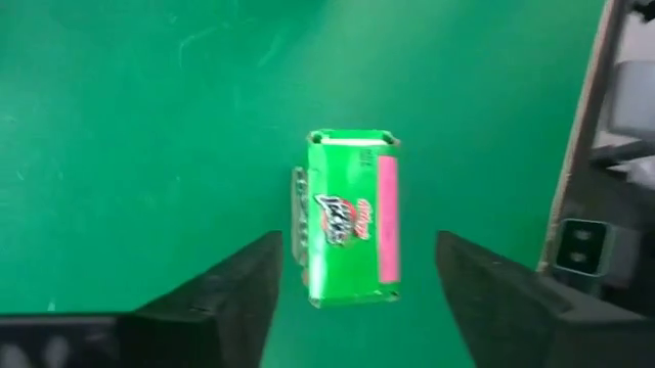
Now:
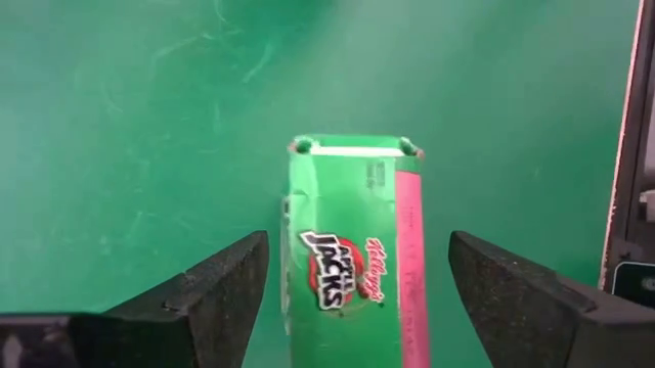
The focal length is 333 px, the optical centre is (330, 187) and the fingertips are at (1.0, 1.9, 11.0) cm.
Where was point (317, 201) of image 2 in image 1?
[327, 176]
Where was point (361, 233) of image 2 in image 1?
[355, 196]
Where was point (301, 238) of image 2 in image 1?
[315, 199]
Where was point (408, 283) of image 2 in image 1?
[386, 228]
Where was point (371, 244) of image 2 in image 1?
[361, 203]
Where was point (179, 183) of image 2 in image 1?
[206, 151]
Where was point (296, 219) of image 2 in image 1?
[312, 186]
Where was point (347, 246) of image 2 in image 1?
[346, 205]
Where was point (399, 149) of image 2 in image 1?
[382, 140]
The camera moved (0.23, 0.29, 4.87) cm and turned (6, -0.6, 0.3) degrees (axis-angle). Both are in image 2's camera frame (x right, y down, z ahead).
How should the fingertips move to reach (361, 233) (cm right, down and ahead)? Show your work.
In image 1: (355, 196)
Lens distortion: small
Corrected for the turn = (355, 196) rotated by (-6, 0.6, -0.3) degrees = (359, 231)
Parallax in x = 359 - 361 = -2 px, too small to triangulate
Depth ≈ 9.1 cm
Right of the camera = (x - centre x) × depth / focal length = (361 - 330) × 9.1 / 333 = 0.8 cm
Down from the camera = (y - centre y) × depth / focal length = (233 - 187) × 9.1 / 333 = 1.3 cm
From the fingertips = (right, down, depth) - fingertips = (0.8, 1.3, 9.1) - (1.0, 1.9, 11.0) = (-0.2, -0.6, -1.9) cm
Is that point where the fingertips would close? maybe
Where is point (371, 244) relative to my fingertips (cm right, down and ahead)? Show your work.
In image 1: (361, 203)
Lens distortion: small
Corrected for the turn = (361, 203) rotated by (-6, 0.6, -0.3) degrees = (365, 238)
Parallax in x = 365 - 371 = -6 px, too small to triangulate
Depth ≈ 9.0 cm
Right of the camera = (x - centre x) × depth / focal length = (371 - 330) × 9.0 / 333 = 1.1 cm
Down from the camera = (y - centre y) × depth / focal length = (244 - 187) × 9.0 / 333 = 1.5 cm
From the fingertips = (right, down, depth) - fingertips = (1.1, 1.5, 9.0) - (1.0, 1.9, 11.0) = (0.1, -0.4, -2.0) cm
Is that point where the fingertips would close? yes
